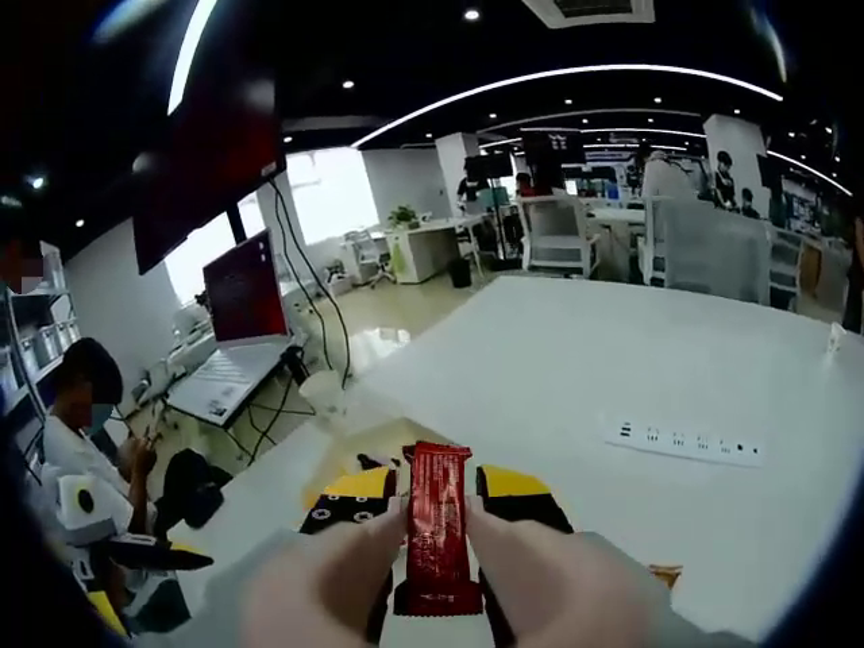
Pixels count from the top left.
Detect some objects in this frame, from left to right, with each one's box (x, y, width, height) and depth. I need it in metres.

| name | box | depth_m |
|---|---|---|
| gray office chair | [344, 230, 52, 59] | 4.352 |
| white desk | [386, 215, 100, 69] | 3.849 |
| green potted plant | [389, 205, 31, 25] | 3.952 |
| black trash can | [448, 258, 23, 31] | 3.405 |
| black monitor | [466, 153, 47, 29] | 3.279 |
| gray office chair | [517, 194, 82, 84] | 1.767 |
| black monitor | [549, 135, 37, 28] | 1.951 |
| white desk | [589, 208, 56, 17] | 2.156 |
| black monitor | [590, 166, 27, 16] | 4.469 |
| gray office chair | [643, 197, 29, 88] | 1.299 |

